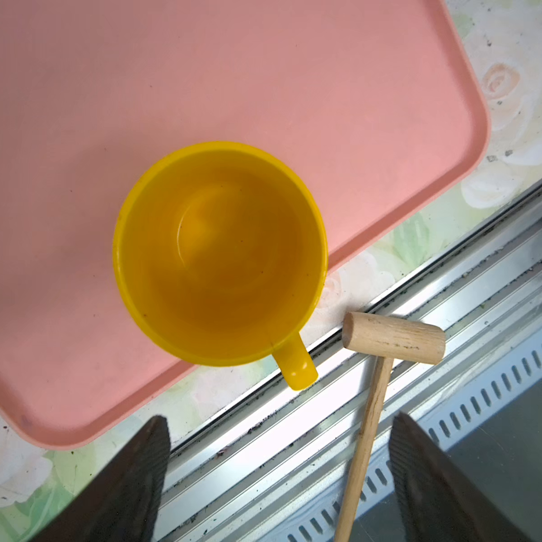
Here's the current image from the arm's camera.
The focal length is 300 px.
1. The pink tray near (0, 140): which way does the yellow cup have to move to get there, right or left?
left
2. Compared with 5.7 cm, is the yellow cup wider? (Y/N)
Y
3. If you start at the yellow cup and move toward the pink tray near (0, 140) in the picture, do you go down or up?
up
